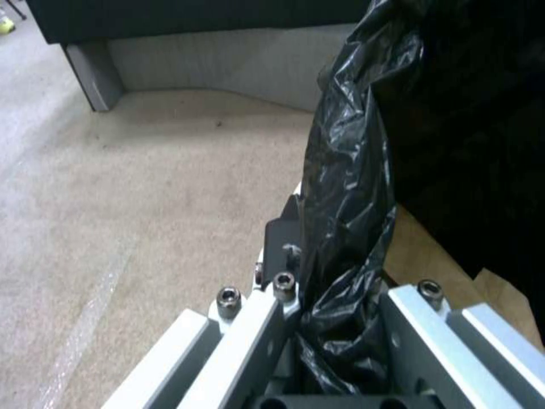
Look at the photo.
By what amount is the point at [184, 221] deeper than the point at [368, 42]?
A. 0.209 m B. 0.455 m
B
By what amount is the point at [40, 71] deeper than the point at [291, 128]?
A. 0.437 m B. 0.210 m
A
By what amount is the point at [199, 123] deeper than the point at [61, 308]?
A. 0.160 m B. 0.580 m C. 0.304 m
C
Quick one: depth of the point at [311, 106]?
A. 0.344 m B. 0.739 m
B
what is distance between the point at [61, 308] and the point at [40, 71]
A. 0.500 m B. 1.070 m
B
